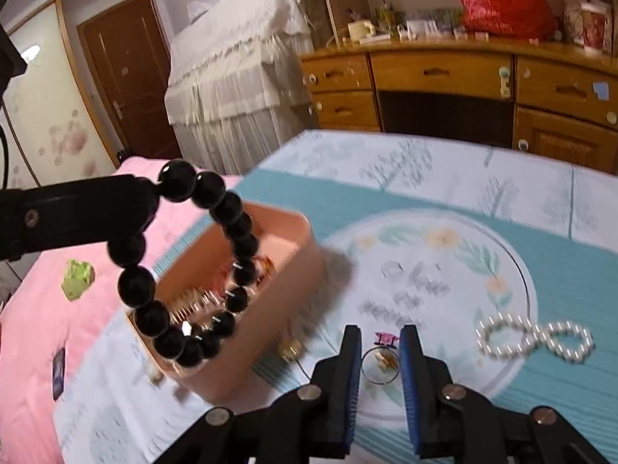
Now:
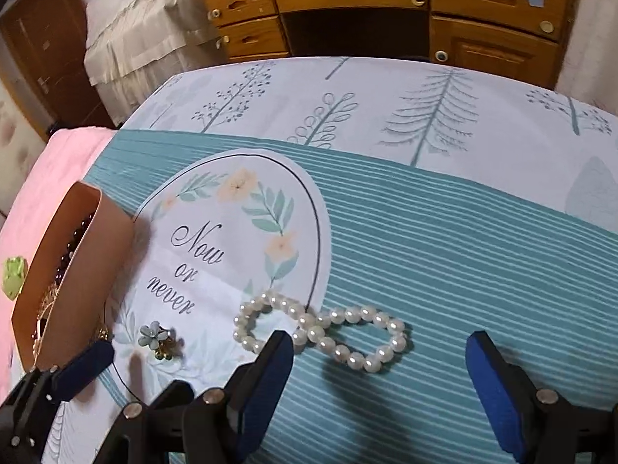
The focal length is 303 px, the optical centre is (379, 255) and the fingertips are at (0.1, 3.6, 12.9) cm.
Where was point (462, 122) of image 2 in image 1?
[591, 209]
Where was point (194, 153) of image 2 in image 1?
[378, 205]
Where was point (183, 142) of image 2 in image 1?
[360, 194]
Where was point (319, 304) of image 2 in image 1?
[535, 322]
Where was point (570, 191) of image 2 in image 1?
out of view
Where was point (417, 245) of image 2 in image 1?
[585, 287]
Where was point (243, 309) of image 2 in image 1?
[482, 325]
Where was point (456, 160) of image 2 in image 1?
[593, 235]
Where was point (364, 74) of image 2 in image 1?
[512, 165]
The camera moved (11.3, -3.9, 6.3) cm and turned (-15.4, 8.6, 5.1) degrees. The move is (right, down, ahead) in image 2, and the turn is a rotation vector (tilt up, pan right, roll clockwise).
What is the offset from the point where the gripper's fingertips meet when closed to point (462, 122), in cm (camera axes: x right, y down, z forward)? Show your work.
In image 1: (591, 209)
Lens distortion: too large to triangulate
Depth by eye ≈ 19.9 cm
Right of the camera ≈ 6.0 cm
Down from the camera ≈ -9.7 cm
Offset = (right, down, depth) − fingertips = (6.0, -9.7, 19.9) − (0.1, 3.6, 12.9) = (5.9, -13.3, 7.0) cm
Would the fingertips close on that exact spot? no
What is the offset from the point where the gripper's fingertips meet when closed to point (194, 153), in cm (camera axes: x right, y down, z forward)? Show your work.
In image 1: (378, 205)
Lens distortion: too large to triangulate
Depth by eye ≈ 22.3 cm
Right of the camera ≈ -16.6 cm
Down from the camera ≈ -9.1 cm
Offset = (right, down, depth) − fingertips = (-16.6, -9.1, 22.3) − (0.1, 3.6, 12.9) = (-16.7, -12.7, 9.4) cm
Would the fingertips close on that exact spot? no
